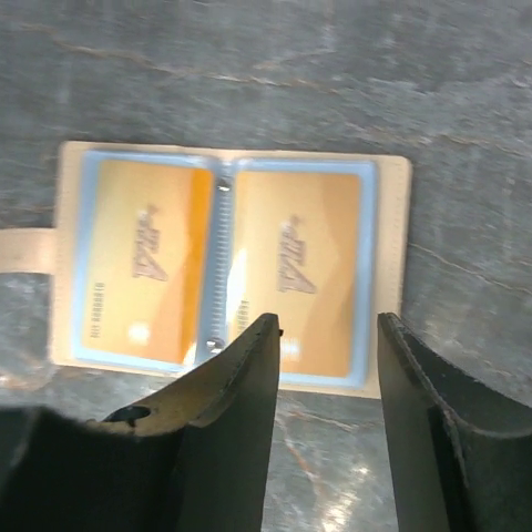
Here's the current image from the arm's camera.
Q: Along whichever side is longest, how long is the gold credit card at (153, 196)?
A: ~3.4 in
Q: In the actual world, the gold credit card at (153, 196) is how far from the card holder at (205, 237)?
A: ~1.2 in
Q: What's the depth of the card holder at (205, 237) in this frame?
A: ~8.2 in
